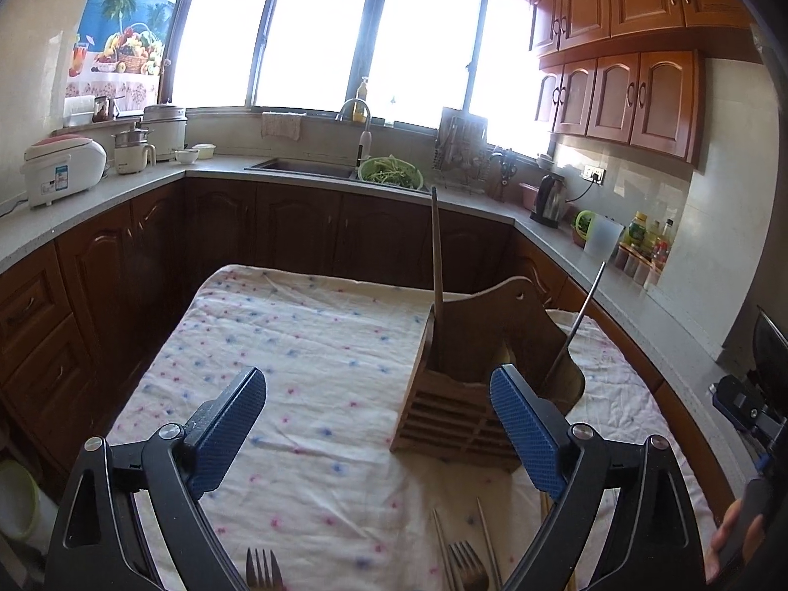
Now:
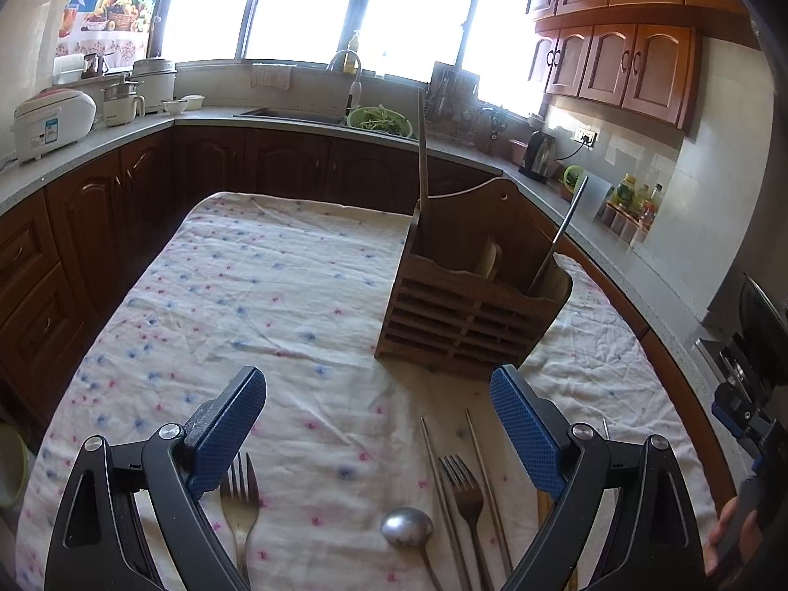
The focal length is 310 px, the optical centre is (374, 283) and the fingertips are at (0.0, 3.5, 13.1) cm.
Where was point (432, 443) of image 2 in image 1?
[443, 532]
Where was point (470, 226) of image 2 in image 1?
[484, 326]
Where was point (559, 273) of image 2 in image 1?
[572, 370]
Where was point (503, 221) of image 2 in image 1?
[517, 318]
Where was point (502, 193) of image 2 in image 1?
[518, 293]
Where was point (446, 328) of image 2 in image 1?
[460, 429]
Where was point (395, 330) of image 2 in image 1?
[410, 431]
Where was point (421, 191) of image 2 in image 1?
[436, 292]
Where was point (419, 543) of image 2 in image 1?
out of view
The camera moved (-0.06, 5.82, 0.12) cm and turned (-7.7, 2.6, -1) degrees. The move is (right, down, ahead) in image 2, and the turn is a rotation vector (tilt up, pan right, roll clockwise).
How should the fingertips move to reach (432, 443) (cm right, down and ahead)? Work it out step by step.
Same point in image 1: (443, 532)
Lens distortion: too large to triangulate
Estimated depth ≈ 23.0 cm
Right of the camera ≈ 4.8 cm
Down from the camera ≈ 13.4 cm
Offset = (right, down, depth) - fingertips = (4.8, 13.4, 23.0) - (0.0, 3.5, 13.1) = (4.8, 9.9, 9.9) cm
Would the fingertips close on that exact spot? no
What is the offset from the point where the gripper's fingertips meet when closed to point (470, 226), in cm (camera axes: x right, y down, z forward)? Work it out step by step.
Same point in image 1: (484, 326)
Lens distortion: too large to triangulate
Estimated depth ≈ 27.3 cm
Right of the camera ≈ 8.8 cm
Down from the camera ≈ -5.3 cm
Offset = (right, down, depth) - fingertips = (8.8, -5.3, 27.3) - (0.0, 3.5, 13.1) = (8.8, -8.8, 14.2) cm
Would the fingertips close on that exact spot? no
